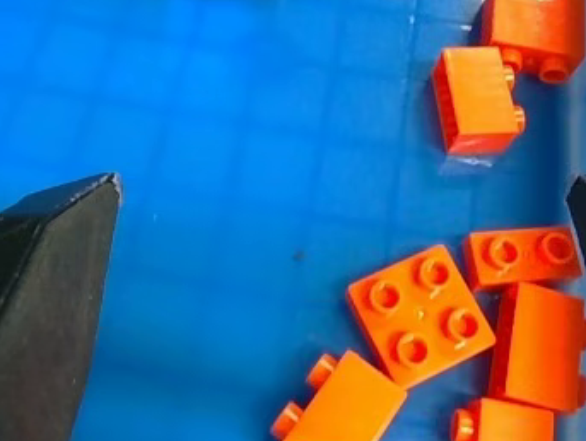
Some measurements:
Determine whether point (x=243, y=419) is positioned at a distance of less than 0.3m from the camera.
yes
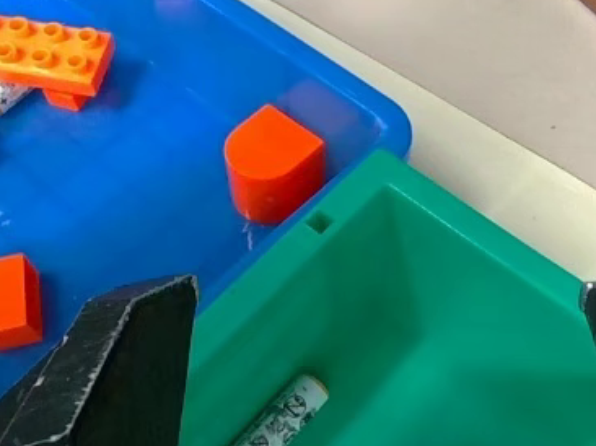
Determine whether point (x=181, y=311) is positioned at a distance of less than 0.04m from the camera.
no
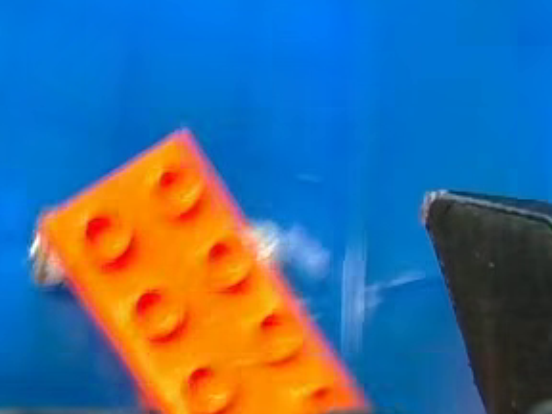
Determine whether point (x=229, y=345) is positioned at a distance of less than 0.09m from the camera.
no
